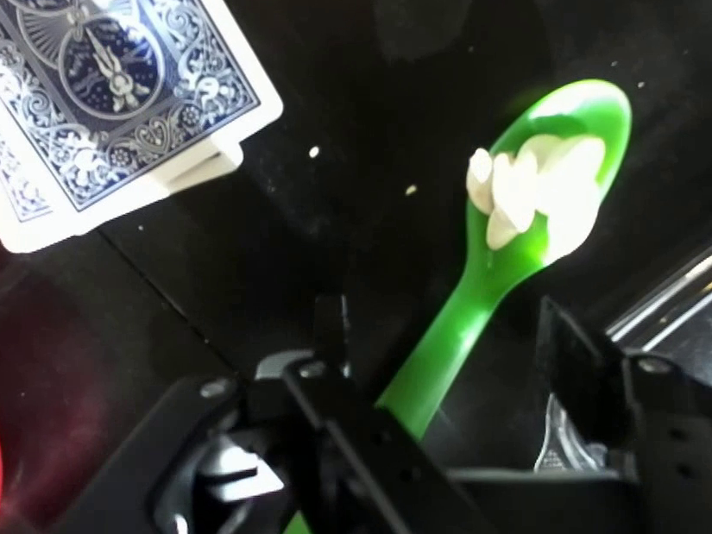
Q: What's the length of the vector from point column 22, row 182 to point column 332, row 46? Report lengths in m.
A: about 0.086 m
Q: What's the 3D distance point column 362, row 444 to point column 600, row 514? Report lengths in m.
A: about 0.034 m
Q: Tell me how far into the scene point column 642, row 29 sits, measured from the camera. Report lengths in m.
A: about 0.166 m
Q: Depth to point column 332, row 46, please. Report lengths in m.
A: about 0.159 m
